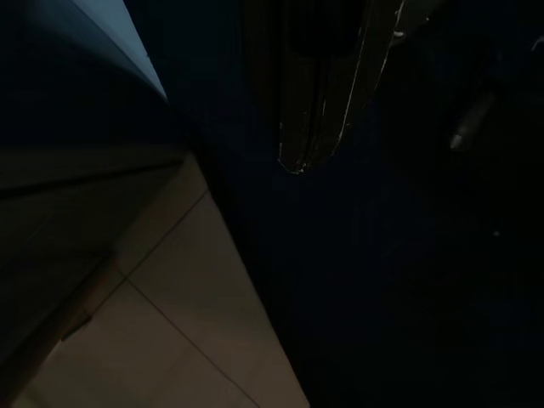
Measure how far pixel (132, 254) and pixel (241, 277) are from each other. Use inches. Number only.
11.3
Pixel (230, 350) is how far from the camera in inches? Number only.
33.9
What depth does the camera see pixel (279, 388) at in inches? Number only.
33.7
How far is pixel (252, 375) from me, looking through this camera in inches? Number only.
34.0
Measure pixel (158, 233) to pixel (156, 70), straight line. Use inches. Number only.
15.3
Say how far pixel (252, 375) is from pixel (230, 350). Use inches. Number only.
3.3
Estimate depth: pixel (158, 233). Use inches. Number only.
33.1
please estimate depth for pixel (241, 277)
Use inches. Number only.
32.5
